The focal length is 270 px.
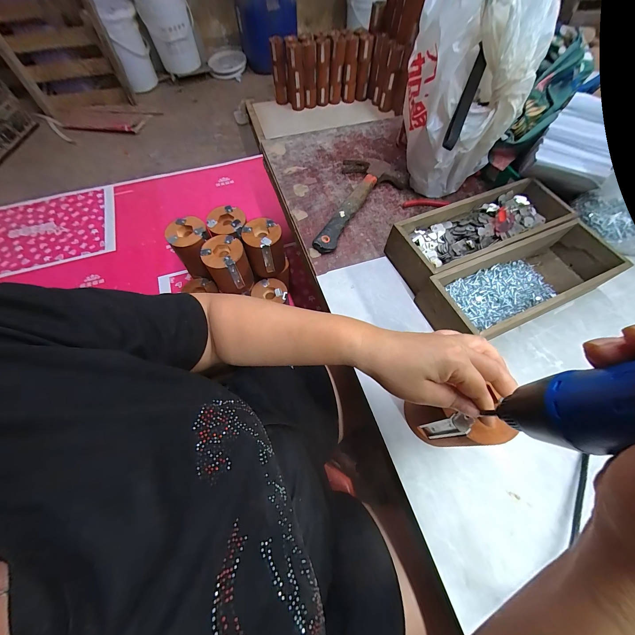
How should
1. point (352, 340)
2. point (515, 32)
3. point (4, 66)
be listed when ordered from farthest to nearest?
point (4, 66) > point (515, 32) > point (352, 340)

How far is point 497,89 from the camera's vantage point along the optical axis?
36.2 cm

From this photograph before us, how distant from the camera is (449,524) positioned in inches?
11.35

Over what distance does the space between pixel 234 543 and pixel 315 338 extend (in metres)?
0.150

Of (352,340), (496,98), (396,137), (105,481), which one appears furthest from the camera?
(396,137)

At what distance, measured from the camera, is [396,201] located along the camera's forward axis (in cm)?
53.7

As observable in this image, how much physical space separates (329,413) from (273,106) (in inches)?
84.64

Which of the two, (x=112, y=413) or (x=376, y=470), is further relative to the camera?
(x=376, y=470)

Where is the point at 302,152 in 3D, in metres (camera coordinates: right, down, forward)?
(-0.034, -0.369, 0.599)

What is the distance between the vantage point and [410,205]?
525 mm

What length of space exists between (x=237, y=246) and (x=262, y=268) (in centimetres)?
8.1

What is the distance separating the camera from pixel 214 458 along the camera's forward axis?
7.35 inches

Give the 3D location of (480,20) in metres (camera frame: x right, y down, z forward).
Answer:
(0.190, -0.345, 0.312)

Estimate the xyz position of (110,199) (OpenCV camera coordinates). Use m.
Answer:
(-0.650, -0.369, 0.843)

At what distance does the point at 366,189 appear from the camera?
521 millimetres

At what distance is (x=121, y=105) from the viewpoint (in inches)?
74.65

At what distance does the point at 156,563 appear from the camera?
12.8 cm

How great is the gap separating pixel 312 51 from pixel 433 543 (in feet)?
8.097

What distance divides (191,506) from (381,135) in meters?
0.775

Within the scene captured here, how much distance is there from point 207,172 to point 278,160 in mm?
462

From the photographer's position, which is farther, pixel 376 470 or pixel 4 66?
pixel 4 66

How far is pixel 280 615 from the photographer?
159mm
